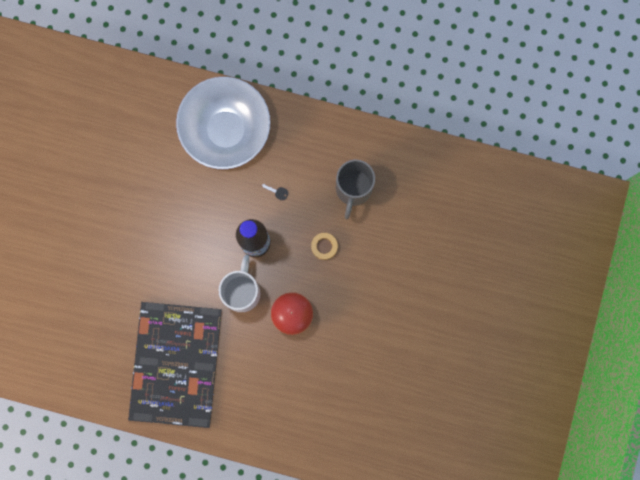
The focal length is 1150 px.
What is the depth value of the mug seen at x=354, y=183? 2.30 m.
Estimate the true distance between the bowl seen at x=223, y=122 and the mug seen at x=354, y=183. They're about 0.29 m apart.
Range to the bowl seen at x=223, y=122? Estimated at 2.31 m.
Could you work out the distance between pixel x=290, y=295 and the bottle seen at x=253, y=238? Straight line: 0.18 m.
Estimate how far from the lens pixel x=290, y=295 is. Looks like 2.21 m.
